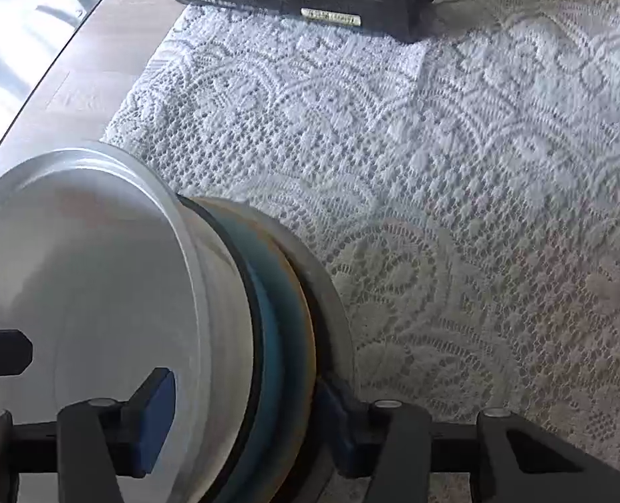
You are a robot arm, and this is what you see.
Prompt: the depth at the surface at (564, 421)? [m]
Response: 0.226 meters.

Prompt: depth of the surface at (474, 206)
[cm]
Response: 28.5 centimeters.

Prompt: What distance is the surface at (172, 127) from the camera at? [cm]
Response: 35.5 centimeters.

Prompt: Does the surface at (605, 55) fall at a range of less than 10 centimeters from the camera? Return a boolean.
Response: False

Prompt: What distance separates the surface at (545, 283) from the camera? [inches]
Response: 10.2 inches.

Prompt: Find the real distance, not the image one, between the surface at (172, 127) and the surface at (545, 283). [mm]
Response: 276 millimeters.

